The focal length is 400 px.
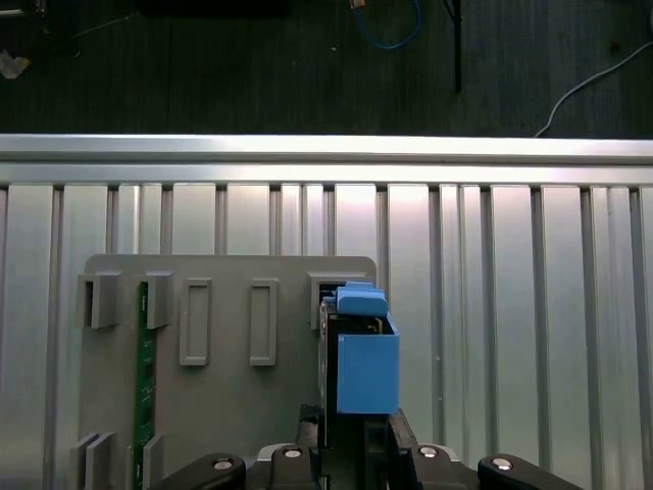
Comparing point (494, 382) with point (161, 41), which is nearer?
point (494, 382)

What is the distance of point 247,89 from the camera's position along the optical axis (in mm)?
1119

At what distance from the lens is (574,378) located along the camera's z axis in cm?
30.1

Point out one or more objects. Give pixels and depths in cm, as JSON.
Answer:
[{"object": "green memory stick", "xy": [143, 377], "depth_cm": 26.1}, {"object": "disk", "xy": [365, 373], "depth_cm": 13.0}]

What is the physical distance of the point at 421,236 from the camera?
30.2cm

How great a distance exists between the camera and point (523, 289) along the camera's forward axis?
0.30m

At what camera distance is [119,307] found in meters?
0.28

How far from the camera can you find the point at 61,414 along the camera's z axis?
0.28m

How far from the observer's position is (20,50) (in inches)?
43.31

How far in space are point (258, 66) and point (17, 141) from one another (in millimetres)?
942

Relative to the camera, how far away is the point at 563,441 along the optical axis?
298 mm

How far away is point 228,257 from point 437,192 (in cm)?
16.4

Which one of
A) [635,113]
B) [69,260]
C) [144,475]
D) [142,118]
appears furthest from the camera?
[635,113]

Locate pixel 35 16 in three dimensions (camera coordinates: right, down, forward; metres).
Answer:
(-0.770, -0.615, 1.055)

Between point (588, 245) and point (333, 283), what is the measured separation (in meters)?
0.21

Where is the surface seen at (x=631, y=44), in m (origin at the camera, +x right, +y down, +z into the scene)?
(0.926, -0.626, 1.216)

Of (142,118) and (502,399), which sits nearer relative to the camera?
(502,399)

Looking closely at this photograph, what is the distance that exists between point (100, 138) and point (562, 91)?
4.288 ft
